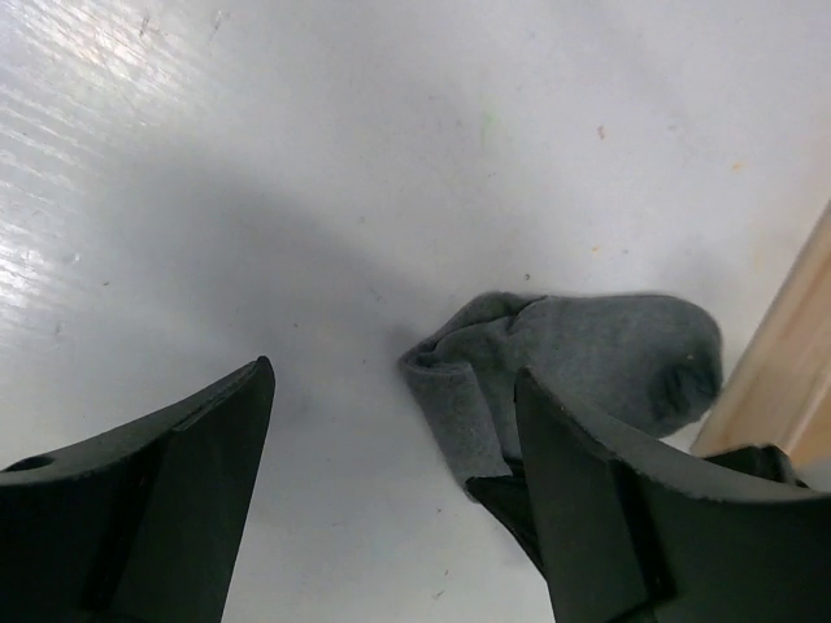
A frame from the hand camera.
1. Is the gripper to the left of the grey sock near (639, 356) in the image?
yes
2. The grey sock: how far in front of the fingers, along the direction the hand points? [cm] Reply in plain English.
8.7 cm from the fingertips.
